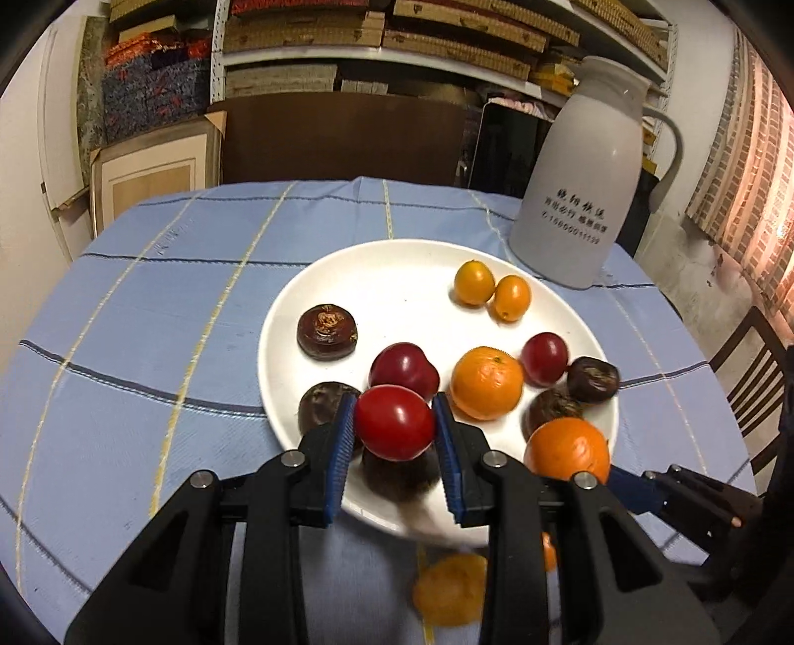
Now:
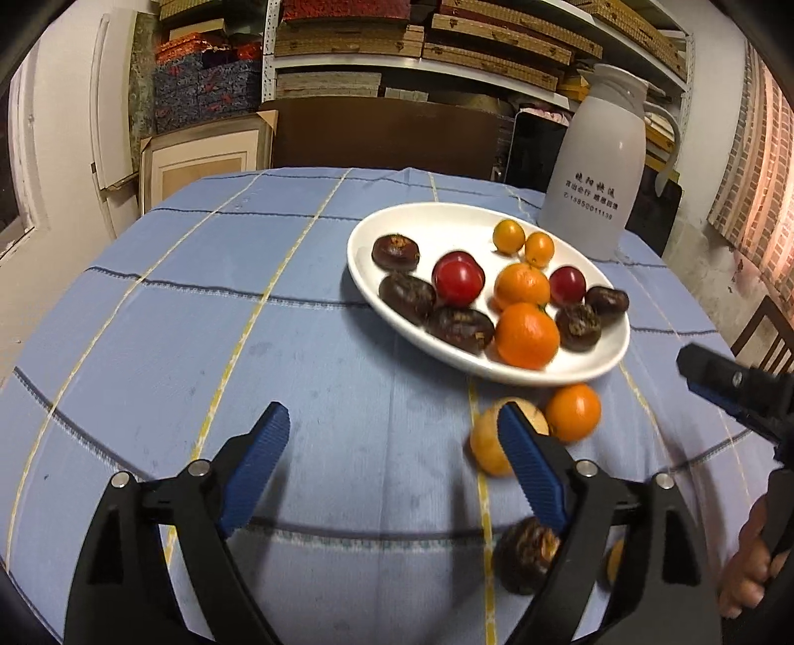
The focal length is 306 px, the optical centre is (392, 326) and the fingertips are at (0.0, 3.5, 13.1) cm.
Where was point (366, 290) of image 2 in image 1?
[276, 419]
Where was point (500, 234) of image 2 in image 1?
[464, 281]
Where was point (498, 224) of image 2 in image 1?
[462, 266]
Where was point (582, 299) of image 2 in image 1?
[563, 375]
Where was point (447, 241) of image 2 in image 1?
[398, 293]
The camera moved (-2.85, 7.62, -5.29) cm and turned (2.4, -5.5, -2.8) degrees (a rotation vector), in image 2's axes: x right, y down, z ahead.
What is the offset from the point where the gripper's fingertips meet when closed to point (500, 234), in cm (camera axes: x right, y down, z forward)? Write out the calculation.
Same point in image 1: (464, 281)
Lens distortion: too large to triangulate
Depth ≈ 30.4 cm
Right of the camera ≈ 11.6 cm
Down from the camera ≈ -10.0 cm
From the fingertips = (right, down, depth) - fingertips = (11.6, -10.0, 30.4) - (0.0, 3.5, 13.1) = (11.6, -13.5, 17.3) cm
Would closing now pinch that exact spot? no
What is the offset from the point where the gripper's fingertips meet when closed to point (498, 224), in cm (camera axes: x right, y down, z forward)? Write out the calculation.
Same point in image 1: (462, 266)
Lens distortion: too large to triangulate
Depth ≈ 30.8 cm
Right of the camera ≈ 11.7 cm
Down from the camera ≈ -11.3 cm
From the fingertips = (right, down, depth) - fingertips = (11.7, -11.3, 30.8) - (0.0, 3.5, 13.1) = (11.7, -14.8, 17.7) cm
Would closing now pinch that exact spot? no
